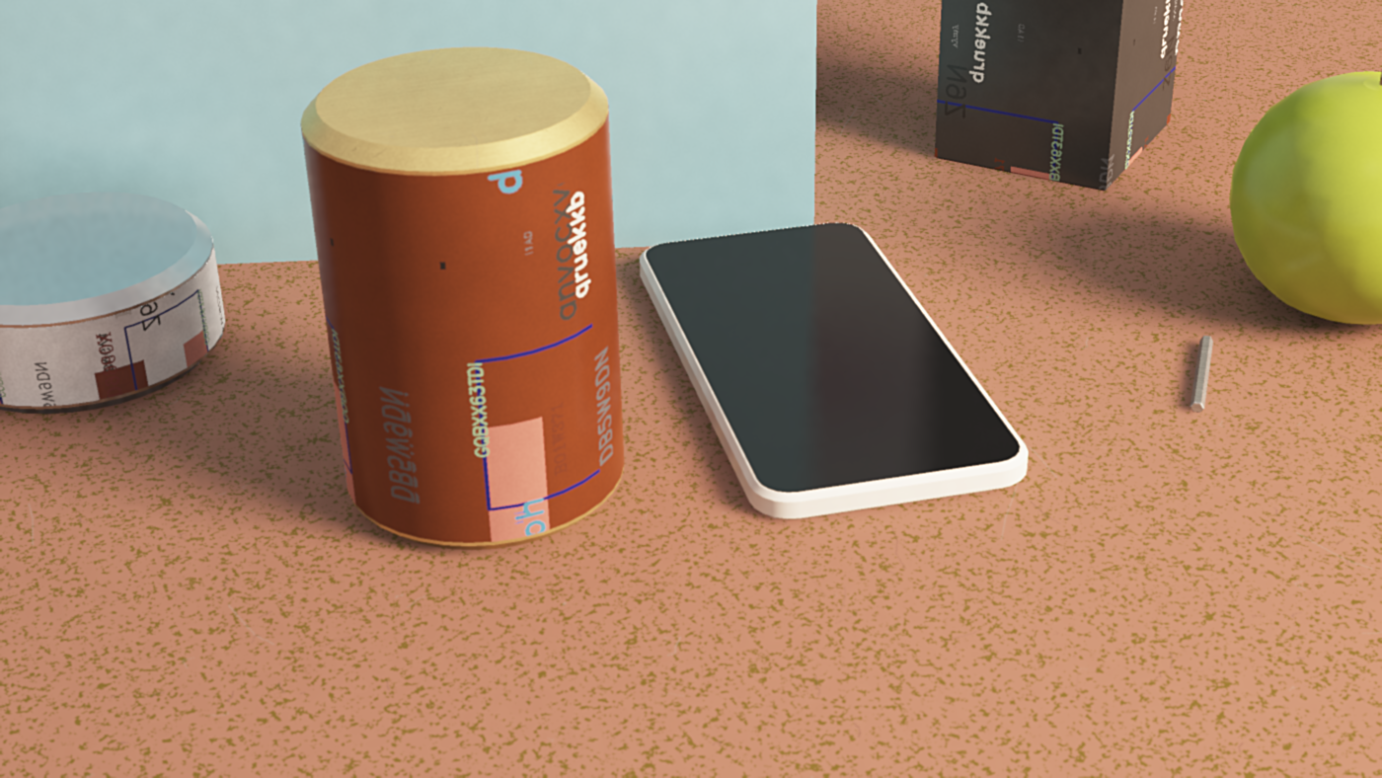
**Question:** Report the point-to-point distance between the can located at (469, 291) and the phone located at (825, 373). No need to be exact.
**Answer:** Around 14 centimeters, point to point.

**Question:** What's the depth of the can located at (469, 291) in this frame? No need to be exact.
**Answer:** Around 46 centimeters.

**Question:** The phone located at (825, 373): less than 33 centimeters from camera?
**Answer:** no

